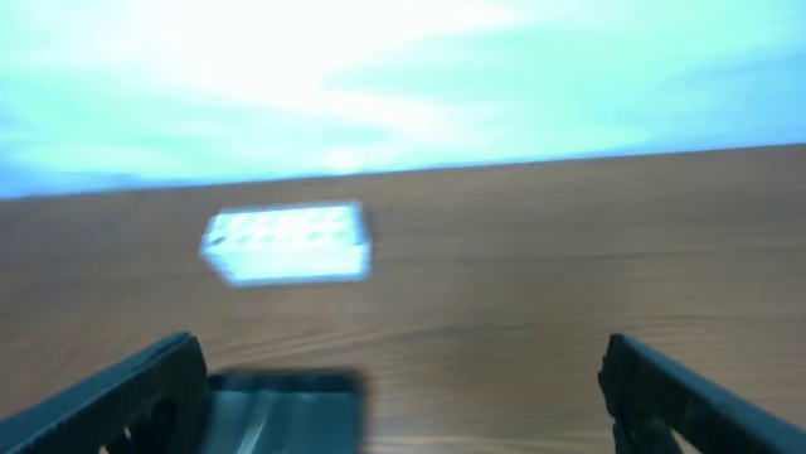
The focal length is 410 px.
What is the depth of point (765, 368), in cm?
43.7
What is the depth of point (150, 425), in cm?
8.0
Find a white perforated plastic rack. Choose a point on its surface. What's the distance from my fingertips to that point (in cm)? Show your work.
Where the fingertips would meet: pixel (405, 353), depth ≈ 9.8 cm
White perforated plastic rack: pixel (295, 244), depth ≈ 47.8 cm
Ahead = object depth - fingertip depth = 47.8 - 9.8 = 38.0 cm
Right of the fingertips ≈ -12.6 cm
Down from the fingertips ≈ -1.4 cm
Total distance = sqrt(ahead^2 + right^2 + down^2) = sqrt(38.0^2 + (-12.6)^2 + (-1.4)^2) = 40.1 cm
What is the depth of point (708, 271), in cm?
50.9
